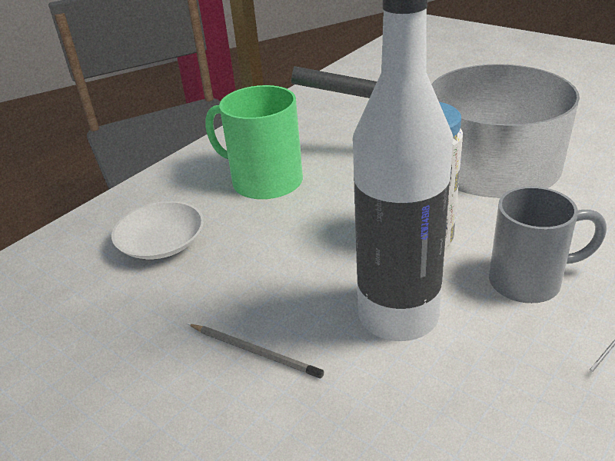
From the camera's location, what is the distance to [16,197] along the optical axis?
8.373 feet

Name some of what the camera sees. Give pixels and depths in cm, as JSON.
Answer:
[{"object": "mug", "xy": [537, 250], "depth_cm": 54.9}, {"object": "bottle", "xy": [401, 185], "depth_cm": 46.1}, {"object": "pot", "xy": [493, 101], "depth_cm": 82.9}, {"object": "bowl", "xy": [157, 230], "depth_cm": 71.8}]

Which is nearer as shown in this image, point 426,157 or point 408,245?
point 426,157

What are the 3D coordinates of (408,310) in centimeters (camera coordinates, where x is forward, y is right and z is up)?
(53.7, 8.7, -6.9)

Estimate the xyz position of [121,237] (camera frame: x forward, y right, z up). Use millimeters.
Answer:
(694, -207, -8)

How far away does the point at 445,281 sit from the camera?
0.619 m

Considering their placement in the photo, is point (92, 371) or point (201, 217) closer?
point (92, 371)

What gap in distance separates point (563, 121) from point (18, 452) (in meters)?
0.617

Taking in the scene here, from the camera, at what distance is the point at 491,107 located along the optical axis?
833mm

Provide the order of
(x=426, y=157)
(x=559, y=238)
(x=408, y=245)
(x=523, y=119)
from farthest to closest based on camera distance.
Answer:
(x=523, y=119)
(x=559, y=238)
(x=408, y=245)
(x=426, y=157)

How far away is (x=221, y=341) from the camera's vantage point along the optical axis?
1.887ft

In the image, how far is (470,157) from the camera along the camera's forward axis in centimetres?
70.9

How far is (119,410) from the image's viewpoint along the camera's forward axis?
0.520 metres

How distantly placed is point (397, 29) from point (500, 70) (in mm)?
435

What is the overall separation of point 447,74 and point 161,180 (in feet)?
1.281

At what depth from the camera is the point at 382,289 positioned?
0.529m

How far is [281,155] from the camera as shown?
732 millimetres

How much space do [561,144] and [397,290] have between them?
31.5 centimetres
